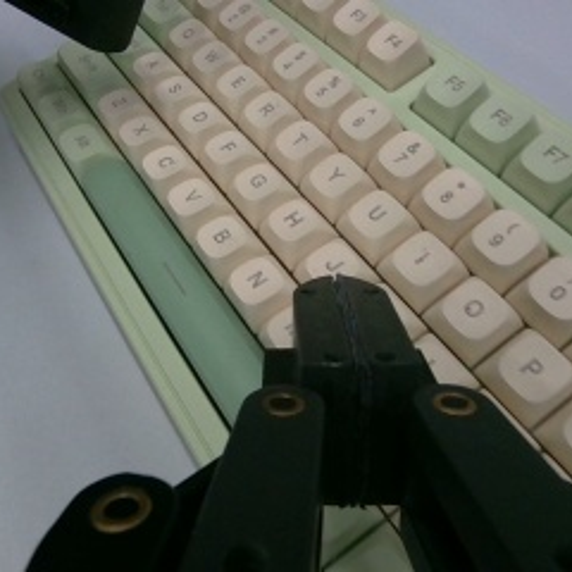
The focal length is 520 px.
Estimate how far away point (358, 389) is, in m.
0.07
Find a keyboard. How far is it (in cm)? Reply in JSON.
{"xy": [263, 153], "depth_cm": 17.3}
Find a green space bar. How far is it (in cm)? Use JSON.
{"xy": [208, 330], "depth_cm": 14.0}
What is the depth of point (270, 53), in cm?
18.5
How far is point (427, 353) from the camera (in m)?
0.13
